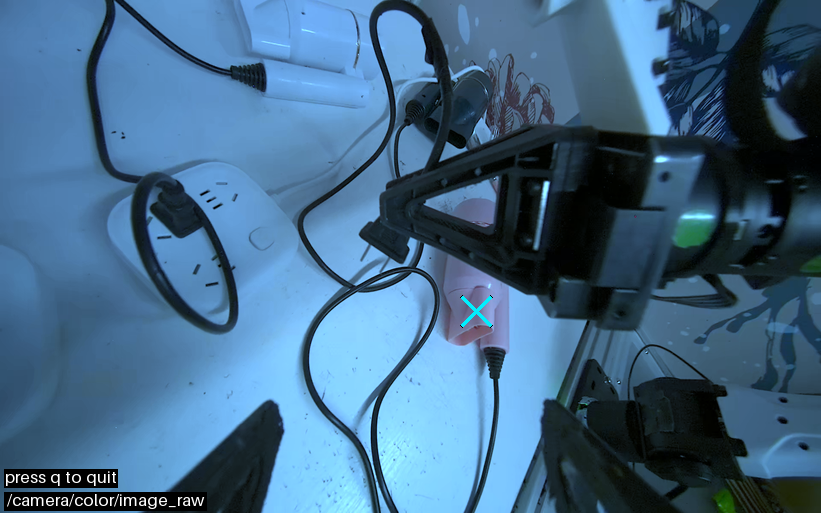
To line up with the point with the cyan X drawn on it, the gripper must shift right.
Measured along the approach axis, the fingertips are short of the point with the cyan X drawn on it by 17 cm.
